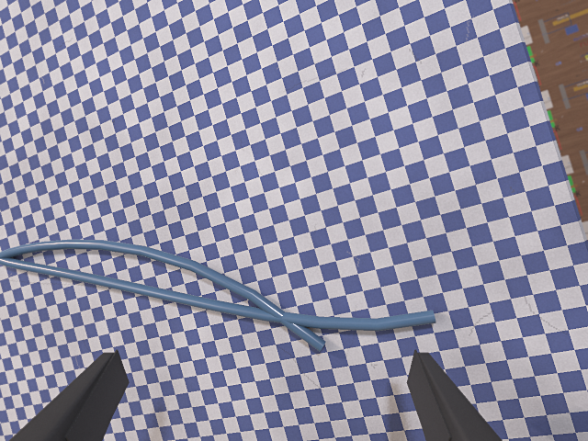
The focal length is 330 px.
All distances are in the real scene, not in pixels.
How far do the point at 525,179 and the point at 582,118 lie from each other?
3.353 ft

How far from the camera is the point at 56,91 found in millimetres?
190

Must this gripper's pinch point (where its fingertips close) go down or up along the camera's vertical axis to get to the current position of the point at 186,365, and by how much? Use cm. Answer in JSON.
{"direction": "down", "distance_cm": 2.5}

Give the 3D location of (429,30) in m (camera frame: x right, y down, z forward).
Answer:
(0.057, -0.080, 0.138)

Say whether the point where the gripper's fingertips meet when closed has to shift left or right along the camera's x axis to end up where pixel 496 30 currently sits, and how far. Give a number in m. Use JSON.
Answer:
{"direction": "right", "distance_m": 0.091}

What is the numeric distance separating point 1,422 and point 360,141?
0.945ft

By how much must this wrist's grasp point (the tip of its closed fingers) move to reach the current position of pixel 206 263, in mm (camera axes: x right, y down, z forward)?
(-36, -31, 51)

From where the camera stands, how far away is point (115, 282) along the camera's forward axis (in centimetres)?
18.0

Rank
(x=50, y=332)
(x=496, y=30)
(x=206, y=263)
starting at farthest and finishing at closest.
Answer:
(x=50, y=332), (x=206, y=263), (x=496, y=30)

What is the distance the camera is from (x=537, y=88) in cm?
12.9

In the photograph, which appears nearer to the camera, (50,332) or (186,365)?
(186,365)

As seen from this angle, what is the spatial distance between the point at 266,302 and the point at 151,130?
0.109 metres

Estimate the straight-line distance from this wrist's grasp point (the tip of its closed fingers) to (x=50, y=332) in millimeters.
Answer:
162

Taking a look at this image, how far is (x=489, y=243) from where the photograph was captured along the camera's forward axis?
0.445 feet

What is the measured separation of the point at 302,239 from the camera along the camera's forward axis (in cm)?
15.6

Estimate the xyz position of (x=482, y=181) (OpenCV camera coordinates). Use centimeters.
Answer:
(7.8, -1.6, 13.5)

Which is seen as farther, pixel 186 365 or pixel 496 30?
pixel 186 365

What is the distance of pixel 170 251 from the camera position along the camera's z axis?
0.577ft

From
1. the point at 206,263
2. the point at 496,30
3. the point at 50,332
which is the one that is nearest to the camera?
the point at 496,30

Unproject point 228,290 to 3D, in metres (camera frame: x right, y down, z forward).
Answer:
(-0.034, 0.036, 0.168)

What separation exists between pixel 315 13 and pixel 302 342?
0.506 feet

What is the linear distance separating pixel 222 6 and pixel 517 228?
168mm

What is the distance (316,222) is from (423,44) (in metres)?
0.089

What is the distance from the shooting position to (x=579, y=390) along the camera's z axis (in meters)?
0.130

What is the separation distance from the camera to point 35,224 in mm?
200

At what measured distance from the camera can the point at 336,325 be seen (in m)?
0.149

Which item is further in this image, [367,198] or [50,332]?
[50,332]
